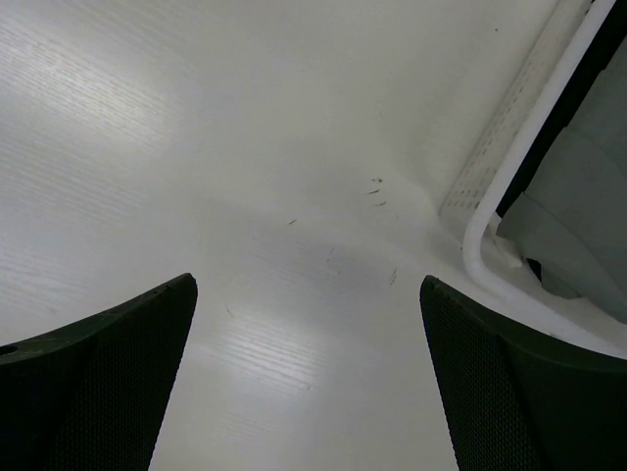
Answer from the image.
Q: Say which is nearer to the lens: pixel (374, 55) or pixel (53, 102).
A: pixel (53, 102)
